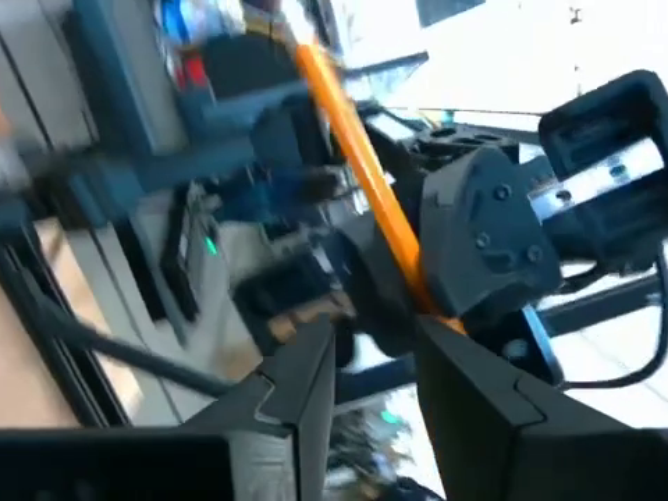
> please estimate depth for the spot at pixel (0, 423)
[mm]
452 mm
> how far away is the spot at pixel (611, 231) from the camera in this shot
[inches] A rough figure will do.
7 in
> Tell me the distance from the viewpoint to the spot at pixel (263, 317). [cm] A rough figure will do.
21 cm
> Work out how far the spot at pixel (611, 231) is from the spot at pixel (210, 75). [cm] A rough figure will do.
118 cm
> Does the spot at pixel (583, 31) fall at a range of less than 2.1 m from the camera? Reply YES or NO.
NO
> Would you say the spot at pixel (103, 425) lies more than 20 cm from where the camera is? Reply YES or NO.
YES
